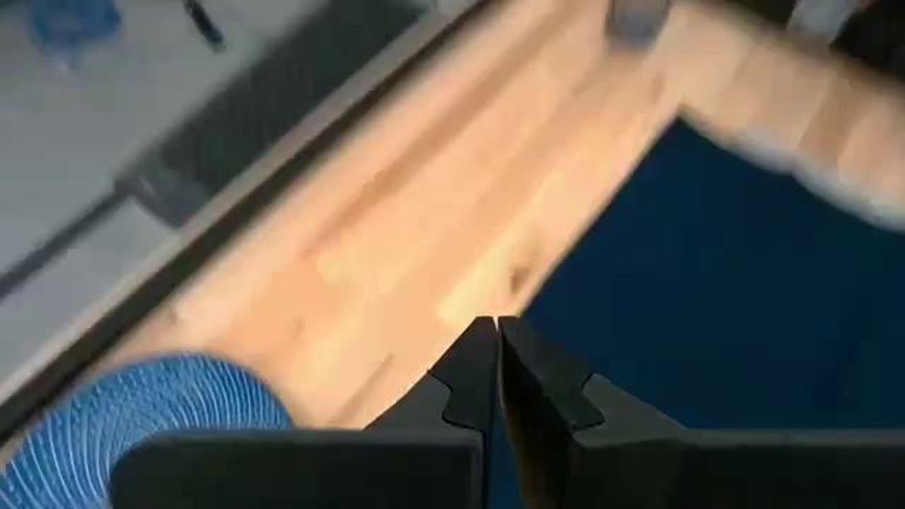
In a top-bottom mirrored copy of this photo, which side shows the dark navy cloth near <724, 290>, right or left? right
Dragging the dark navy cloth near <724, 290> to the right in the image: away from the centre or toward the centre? away from the centre
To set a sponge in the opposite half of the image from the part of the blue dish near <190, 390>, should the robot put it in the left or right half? right
